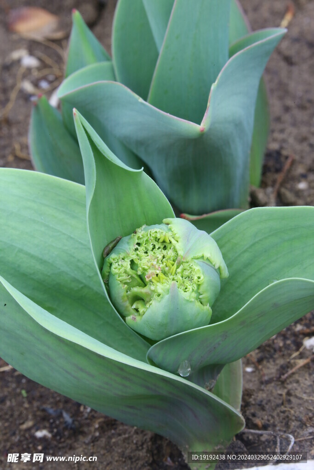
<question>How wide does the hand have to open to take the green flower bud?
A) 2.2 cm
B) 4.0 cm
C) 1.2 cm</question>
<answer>B) 4.0 cm</answer>
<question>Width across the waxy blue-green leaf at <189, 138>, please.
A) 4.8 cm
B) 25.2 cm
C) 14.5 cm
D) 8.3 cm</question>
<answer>D) 8.3 cm</answer>
